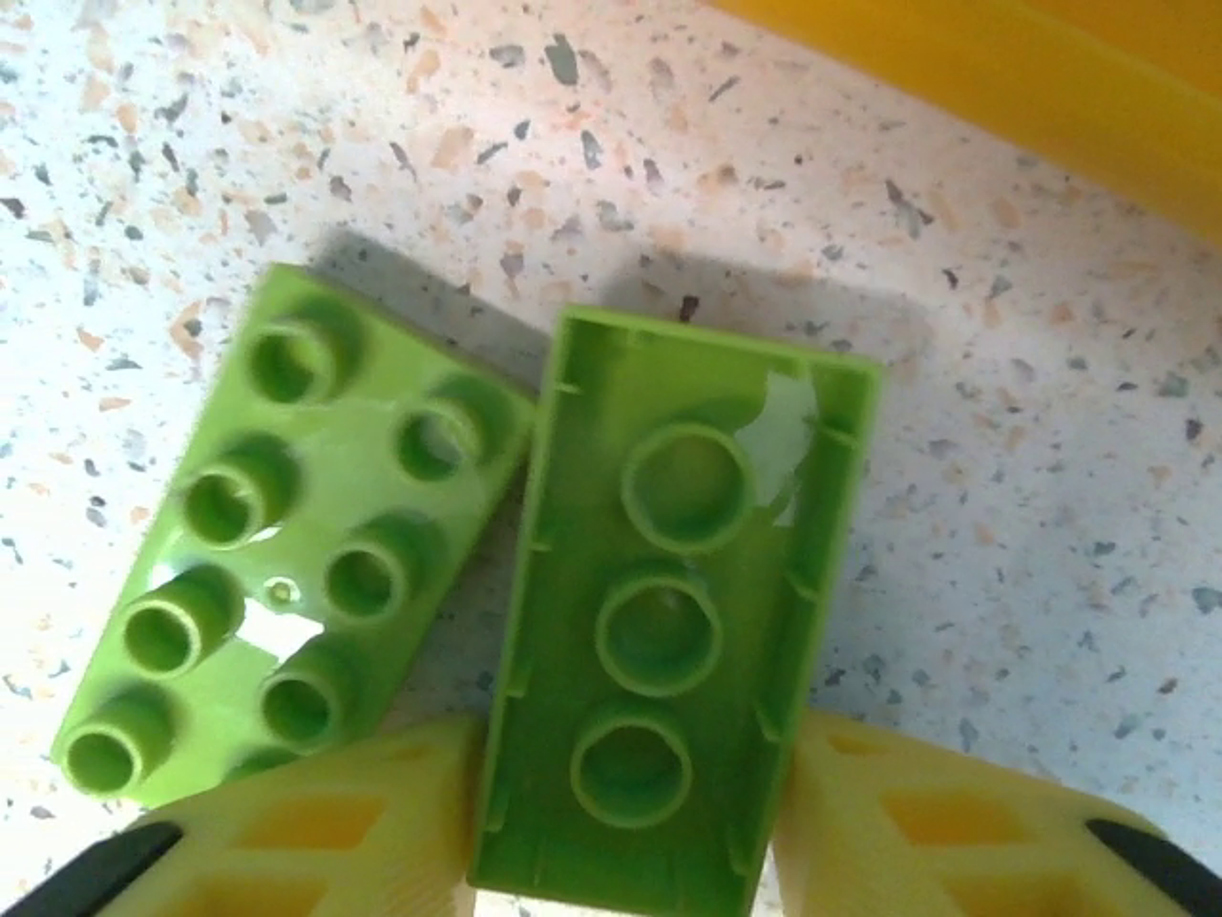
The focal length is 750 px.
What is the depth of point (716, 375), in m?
0.08
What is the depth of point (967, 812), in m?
0.07
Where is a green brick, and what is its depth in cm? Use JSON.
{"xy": [354, 453], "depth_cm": 7.8}
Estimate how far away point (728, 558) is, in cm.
8.2
